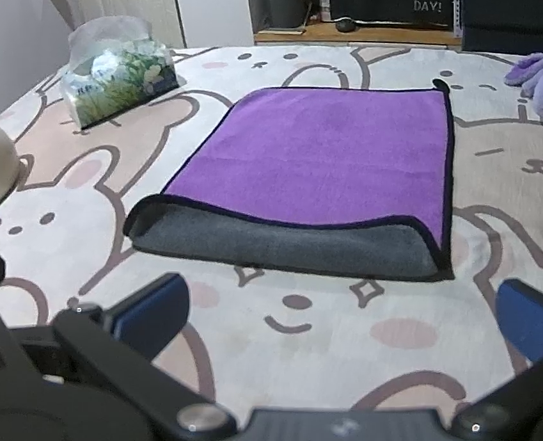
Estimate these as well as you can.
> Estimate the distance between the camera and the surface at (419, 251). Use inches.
14.1 inches
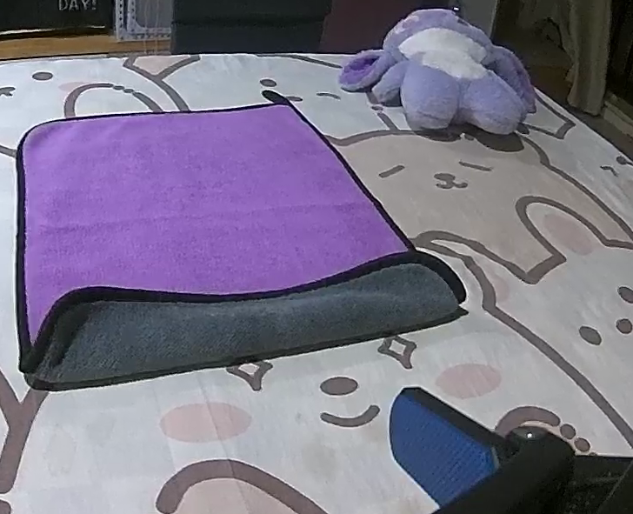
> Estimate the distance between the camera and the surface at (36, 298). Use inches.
15.1 inches
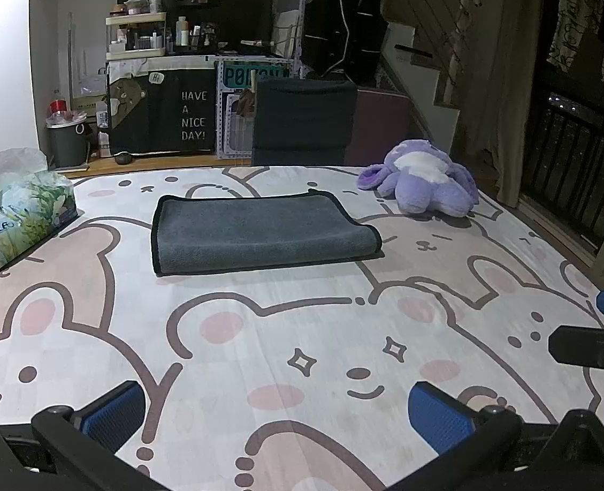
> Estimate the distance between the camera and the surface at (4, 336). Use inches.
12.9 inches
